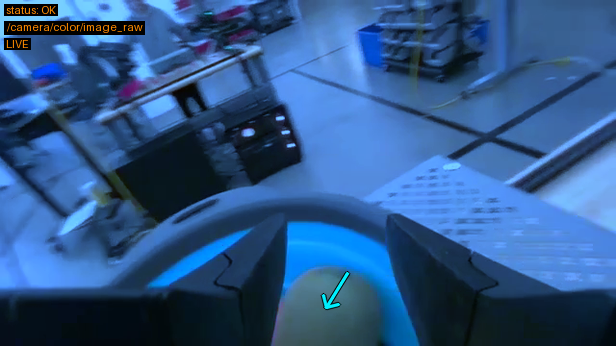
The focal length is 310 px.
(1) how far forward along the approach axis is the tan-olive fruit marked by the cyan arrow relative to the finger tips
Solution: 1.6 centimeters
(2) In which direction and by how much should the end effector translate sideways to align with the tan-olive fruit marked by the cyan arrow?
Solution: Left 0.3 centimeters
